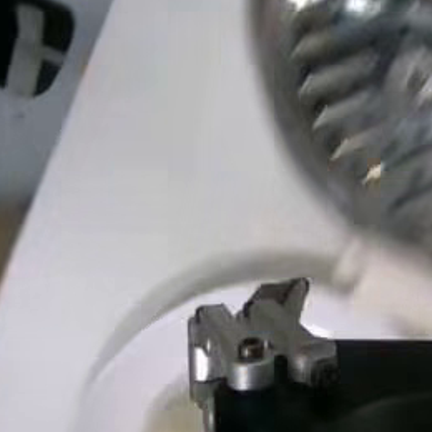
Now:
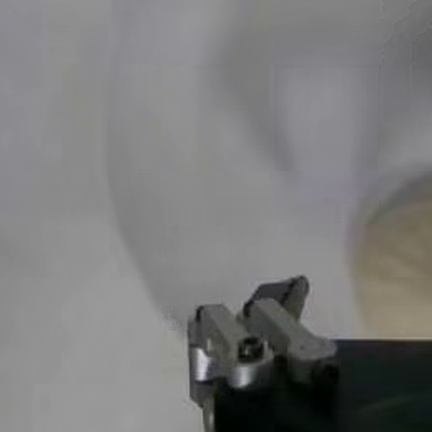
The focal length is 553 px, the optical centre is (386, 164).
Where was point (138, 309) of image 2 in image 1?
out of view
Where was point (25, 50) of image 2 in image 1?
[25, 392]
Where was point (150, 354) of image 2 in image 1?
out of view
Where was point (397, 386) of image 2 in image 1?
on the gripper
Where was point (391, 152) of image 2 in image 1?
out of view
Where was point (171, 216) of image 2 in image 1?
out of view
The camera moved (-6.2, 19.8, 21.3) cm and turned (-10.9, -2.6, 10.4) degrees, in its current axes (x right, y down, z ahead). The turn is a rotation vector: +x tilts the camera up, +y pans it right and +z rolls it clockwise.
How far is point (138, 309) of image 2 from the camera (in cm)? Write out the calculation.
In image 1: out of view, so can't triangulate
Depth by eye: about 28.3 cm
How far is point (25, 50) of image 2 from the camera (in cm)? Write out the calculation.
In image 1: (25, 392)
Lens distortion: too large to triangulate
Depth by eye: about 26.8 cm
